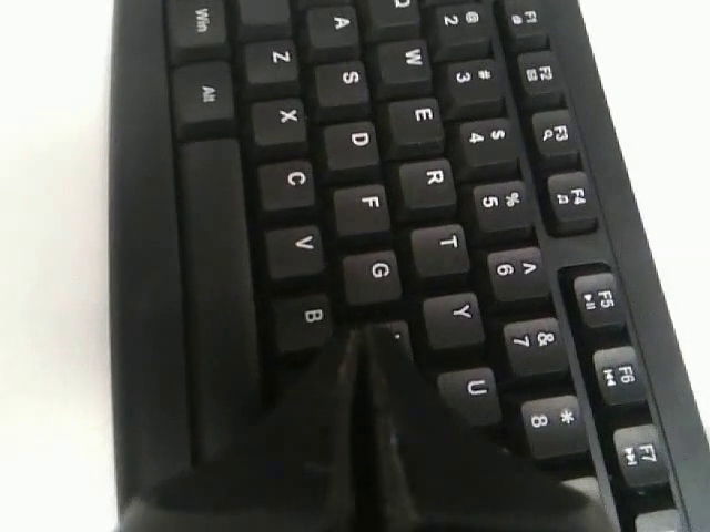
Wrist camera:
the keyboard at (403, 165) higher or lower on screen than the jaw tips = Higher
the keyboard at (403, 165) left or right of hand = Right
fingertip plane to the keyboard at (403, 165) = 2in
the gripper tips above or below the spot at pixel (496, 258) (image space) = Below
